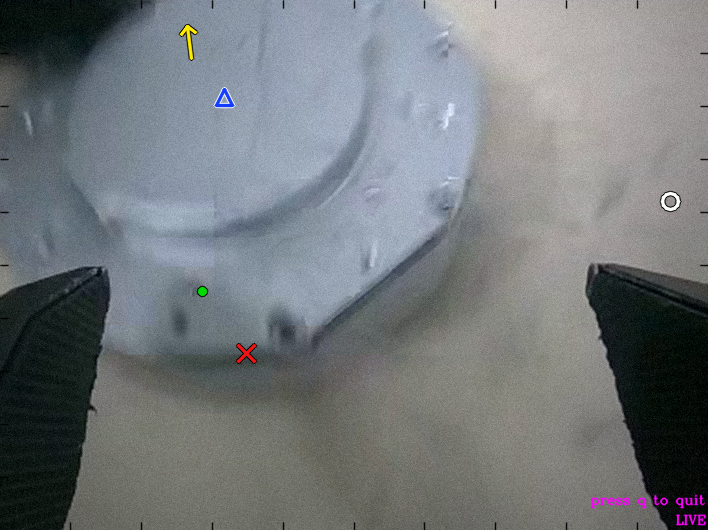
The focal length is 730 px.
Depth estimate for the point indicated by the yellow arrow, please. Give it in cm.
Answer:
13.5 cm
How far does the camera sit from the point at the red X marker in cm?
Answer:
11.4 cm
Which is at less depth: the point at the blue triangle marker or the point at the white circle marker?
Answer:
the point at the blue triangle marker
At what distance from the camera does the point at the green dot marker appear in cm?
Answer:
11.8 cm
